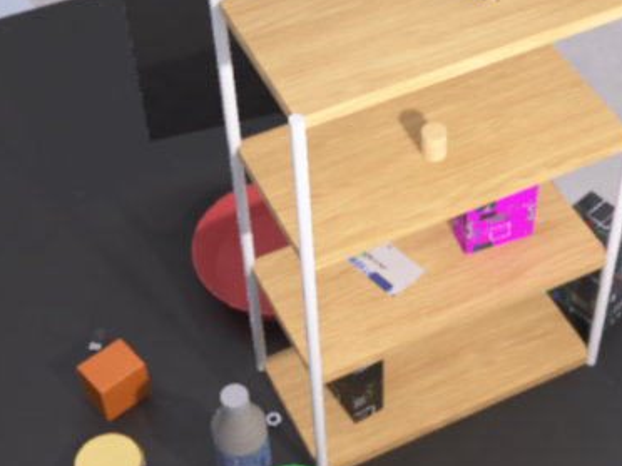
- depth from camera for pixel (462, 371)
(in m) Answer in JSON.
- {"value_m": 1.69}
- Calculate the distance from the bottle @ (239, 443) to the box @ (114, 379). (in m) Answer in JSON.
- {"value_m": 0.23}
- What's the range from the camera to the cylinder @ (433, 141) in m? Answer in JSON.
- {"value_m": 1.36}
